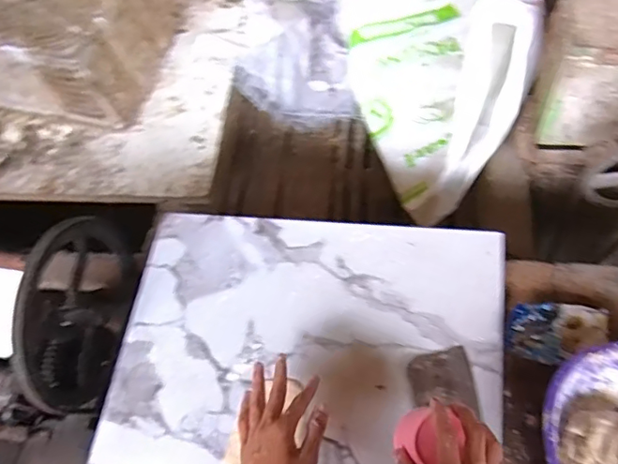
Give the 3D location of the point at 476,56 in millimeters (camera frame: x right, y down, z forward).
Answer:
(321, -327, 1022)

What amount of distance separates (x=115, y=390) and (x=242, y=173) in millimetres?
709

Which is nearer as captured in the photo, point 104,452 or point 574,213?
point 104,452

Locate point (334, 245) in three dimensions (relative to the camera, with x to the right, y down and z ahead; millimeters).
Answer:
(39, 21, 771)

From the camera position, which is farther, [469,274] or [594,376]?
[469,274]

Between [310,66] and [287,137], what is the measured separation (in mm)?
214

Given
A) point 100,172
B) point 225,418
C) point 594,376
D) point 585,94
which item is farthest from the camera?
point 100,172

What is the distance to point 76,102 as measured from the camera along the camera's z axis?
1217mm

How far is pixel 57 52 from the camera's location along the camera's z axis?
114.2 centimetres

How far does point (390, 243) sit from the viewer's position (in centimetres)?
76.4

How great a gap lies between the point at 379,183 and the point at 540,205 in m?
0.39

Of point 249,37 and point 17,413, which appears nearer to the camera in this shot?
point 17,413

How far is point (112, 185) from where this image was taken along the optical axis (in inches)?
46.17

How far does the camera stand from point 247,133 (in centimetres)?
139.7

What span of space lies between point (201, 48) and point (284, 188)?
1.171ft

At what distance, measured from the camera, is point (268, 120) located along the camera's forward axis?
142.4 cm

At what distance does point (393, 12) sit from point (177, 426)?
3.541ft

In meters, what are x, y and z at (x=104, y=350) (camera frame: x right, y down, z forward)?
(-0.285, 0.173, 0.809)

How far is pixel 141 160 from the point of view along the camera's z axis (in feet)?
3.91

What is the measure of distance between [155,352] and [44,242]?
0.19 metres

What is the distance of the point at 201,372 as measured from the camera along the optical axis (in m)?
0.71

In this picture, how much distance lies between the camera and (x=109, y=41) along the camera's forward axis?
1.19 metres

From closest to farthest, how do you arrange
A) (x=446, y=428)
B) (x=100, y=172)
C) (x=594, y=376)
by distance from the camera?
1. (x=446, y=428)
2. (x=594, y=376)
3. (x=100, y=172)
